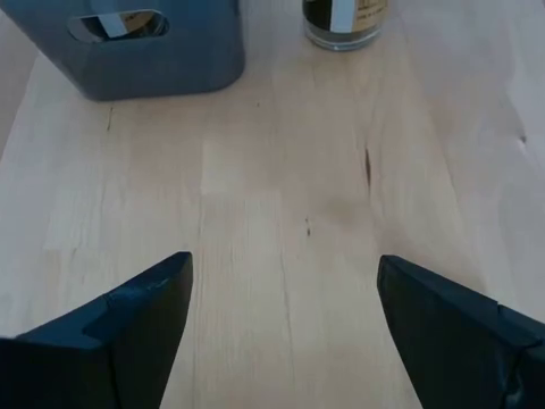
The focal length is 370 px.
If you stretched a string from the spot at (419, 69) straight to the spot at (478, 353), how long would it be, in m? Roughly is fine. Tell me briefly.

Straight-line distance, the spot at (419, 69) to the spot at (478, 353): 0.22 m.

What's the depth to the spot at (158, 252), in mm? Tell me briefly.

The depth of the spot at (158, 252) is 196 mm.

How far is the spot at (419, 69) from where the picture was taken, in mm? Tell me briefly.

The z-distance from the camera to the spot at (419, 69) is 244 mm.

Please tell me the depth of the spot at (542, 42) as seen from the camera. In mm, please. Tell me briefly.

Relative to the camera, the spot at (542, 42) sits at a depth of 249 mm.

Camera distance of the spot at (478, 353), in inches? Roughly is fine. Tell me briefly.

The z-distance from the camera to the spot at (478, 353) is 3 in.

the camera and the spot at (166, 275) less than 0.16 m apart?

yep

